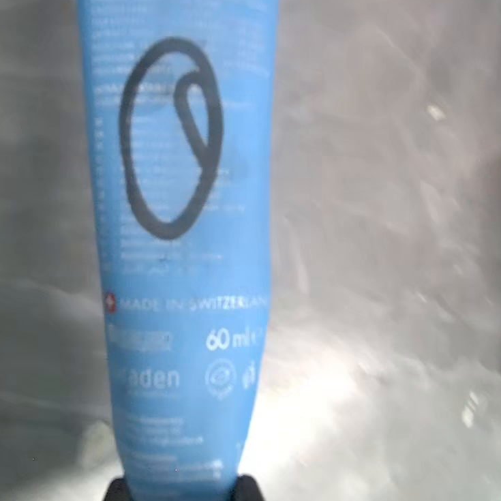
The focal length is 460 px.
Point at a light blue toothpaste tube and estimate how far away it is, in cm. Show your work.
Pixel: (180, 146)
Endpoints: (97, 250), (269, 239)
Size in the image = √((269 - 97)² + (250 - 239)²) = 172 px
True size ≈ 3.2 cm
Distance = focal length · true size / size in the image = 460 · 3.2 / 172 = 8.6 cm
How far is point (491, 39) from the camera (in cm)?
20.1
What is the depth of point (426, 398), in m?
0.18
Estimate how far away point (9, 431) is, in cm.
13.6
